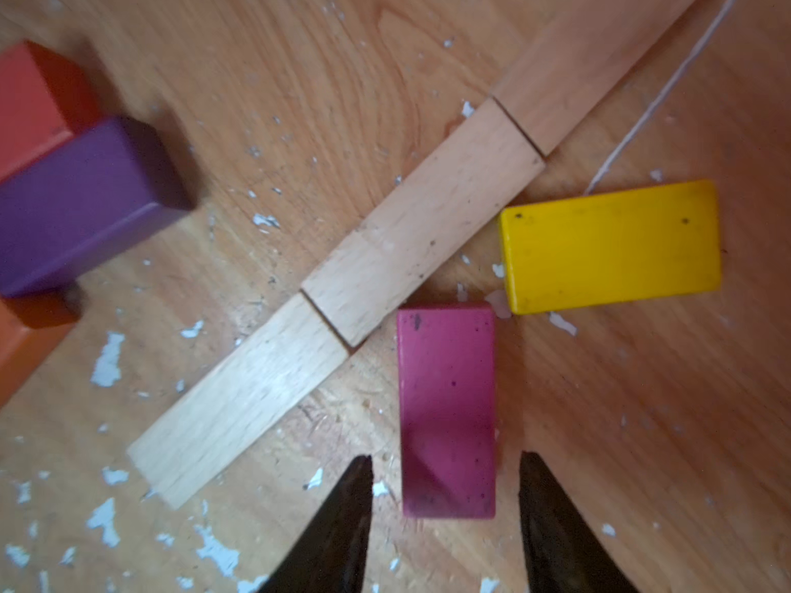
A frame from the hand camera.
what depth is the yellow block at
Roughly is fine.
4 in

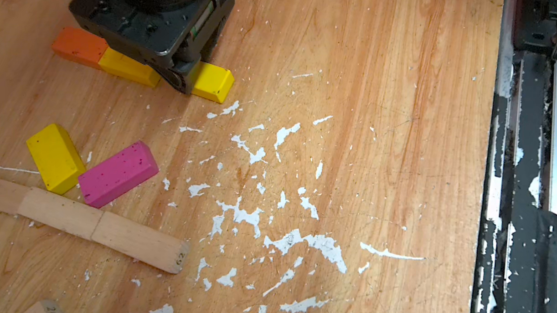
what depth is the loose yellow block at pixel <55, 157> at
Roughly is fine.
11 in

